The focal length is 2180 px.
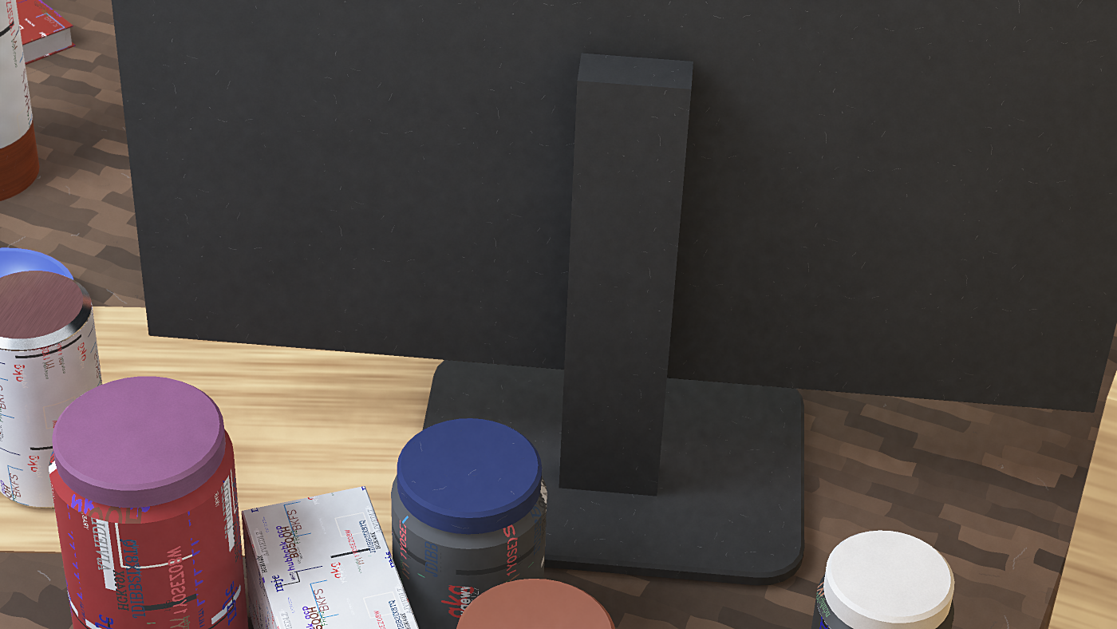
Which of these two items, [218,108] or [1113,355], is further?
[1113,355]

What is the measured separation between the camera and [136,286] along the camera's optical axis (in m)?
1.363

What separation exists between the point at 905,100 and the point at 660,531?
280mm

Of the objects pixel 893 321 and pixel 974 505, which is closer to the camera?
pixel 893 321

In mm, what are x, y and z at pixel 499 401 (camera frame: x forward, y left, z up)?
(1273, 34, -51)

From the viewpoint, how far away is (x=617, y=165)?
1077mm

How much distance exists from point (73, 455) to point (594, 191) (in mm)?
285

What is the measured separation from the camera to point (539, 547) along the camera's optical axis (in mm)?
1092

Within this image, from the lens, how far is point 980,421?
1.291 metres

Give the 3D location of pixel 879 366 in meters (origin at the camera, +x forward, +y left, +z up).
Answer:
(1.177, -0.174, -0.028)

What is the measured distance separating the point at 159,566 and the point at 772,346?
35.2cm

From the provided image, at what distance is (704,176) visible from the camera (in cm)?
110.9

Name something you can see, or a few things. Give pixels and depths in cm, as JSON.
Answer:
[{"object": "monitor", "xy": [641, 224], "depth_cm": 109.8}, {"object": "jar", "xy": [148, 508], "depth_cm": 101.4}]

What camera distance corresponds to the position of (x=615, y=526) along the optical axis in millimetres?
1196

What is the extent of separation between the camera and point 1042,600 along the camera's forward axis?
117.8 centimetres

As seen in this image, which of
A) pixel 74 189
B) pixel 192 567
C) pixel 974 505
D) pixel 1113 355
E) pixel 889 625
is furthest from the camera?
pixel 74 189

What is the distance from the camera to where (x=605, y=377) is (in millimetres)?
1164

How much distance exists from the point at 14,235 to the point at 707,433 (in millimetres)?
474
